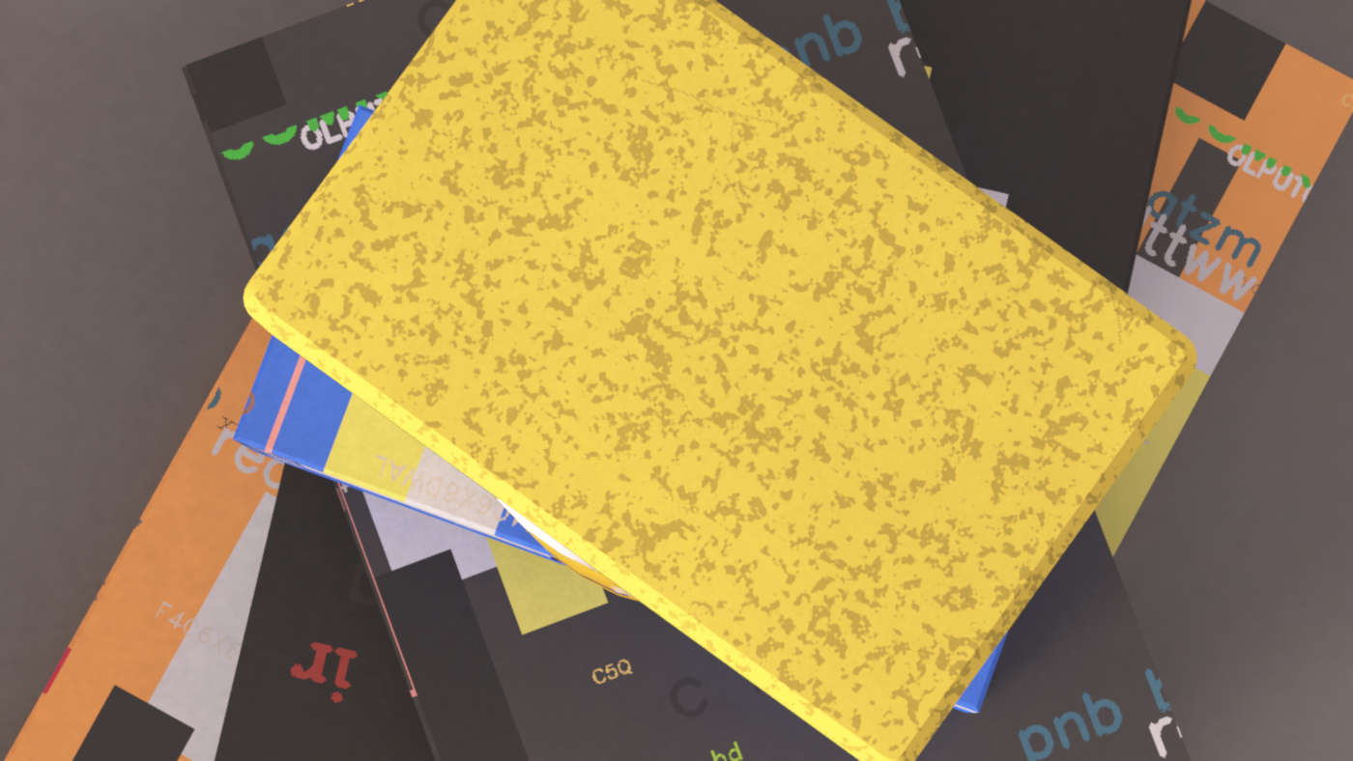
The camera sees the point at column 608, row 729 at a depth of 0.68 meters.
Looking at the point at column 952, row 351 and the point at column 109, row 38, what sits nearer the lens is the point at column 952, row 351.
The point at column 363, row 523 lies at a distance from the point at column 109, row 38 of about 0.12 meters.
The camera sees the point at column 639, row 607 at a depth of 0.68 meters.
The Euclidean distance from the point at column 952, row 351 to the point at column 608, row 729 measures 0.19 meters.
